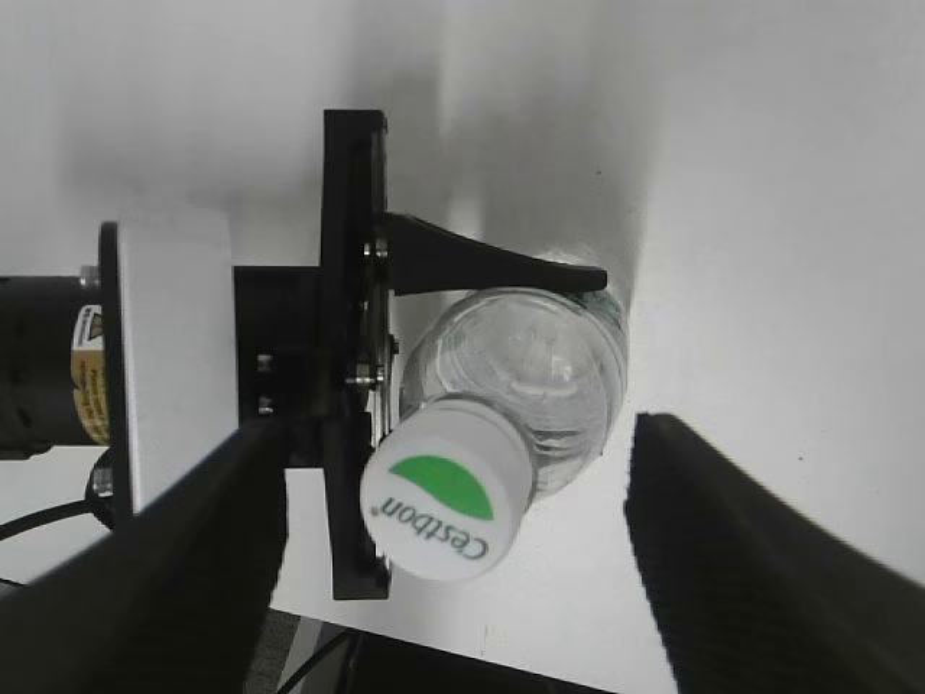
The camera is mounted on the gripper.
[request] depth from camera for the cap
[reply] Approx. 13.5 centimeters.
[request] What horizontal-and-vertical displacement aligns the gripper with the cap?
[reply] Left 0.2 centimeters / down 1.1 centimeters.
[request] lateral offset of the bottle from the end effector's fingertips.
[reply] Right 1.7 centimeters.
[request] Project the fingertip-to-bottle vector onto the approach axis: how long is it?
[reply] Approx. 7.0 centimeters.
